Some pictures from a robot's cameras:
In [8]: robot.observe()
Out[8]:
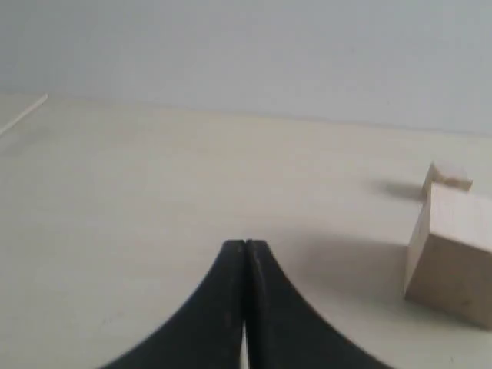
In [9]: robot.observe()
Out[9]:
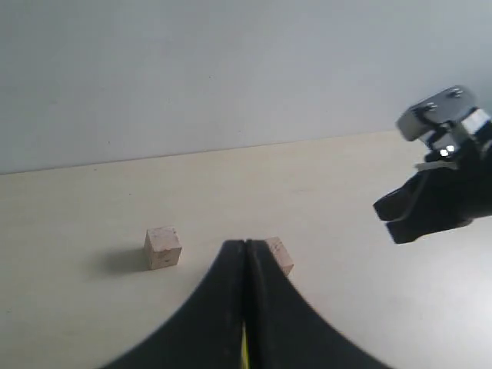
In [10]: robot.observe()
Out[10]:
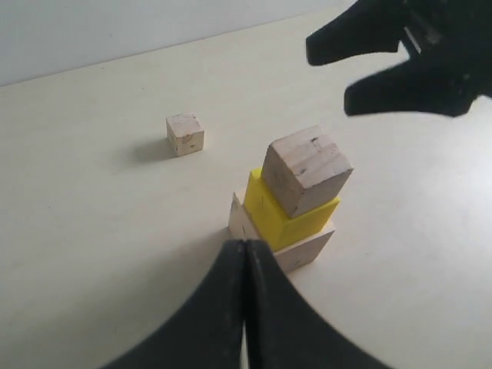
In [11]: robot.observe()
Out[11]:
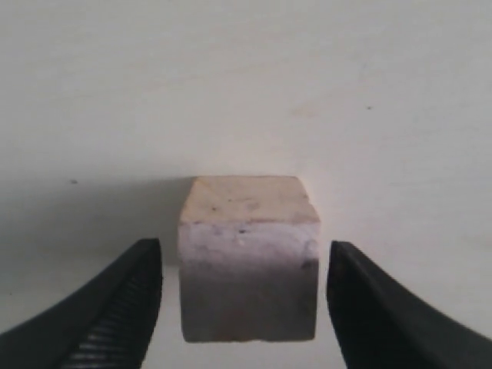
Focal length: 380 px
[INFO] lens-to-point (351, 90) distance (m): 0.133
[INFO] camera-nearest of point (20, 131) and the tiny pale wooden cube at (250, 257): tiny pale wooden cube at (250, 257)
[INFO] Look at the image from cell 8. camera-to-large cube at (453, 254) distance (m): 0.315
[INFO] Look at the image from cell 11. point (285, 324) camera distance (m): 0.109
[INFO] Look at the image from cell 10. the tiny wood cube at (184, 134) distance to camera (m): 0.490
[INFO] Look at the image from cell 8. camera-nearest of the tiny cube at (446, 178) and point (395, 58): tiny cube at (446, 178)
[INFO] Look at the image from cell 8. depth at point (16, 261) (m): 0.362
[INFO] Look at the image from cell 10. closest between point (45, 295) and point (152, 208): point (45, 295)
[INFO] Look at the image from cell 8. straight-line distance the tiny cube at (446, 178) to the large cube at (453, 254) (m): 0.189
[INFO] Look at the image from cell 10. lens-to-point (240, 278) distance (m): 0.093
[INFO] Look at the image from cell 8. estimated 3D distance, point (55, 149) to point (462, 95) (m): 0.658
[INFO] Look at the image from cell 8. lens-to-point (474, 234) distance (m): 0.318
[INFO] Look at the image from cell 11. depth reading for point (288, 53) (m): 0.129
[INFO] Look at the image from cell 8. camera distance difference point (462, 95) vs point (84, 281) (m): 0.306
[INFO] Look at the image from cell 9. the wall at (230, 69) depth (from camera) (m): 0.644
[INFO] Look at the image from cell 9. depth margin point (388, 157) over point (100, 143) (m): 0.300
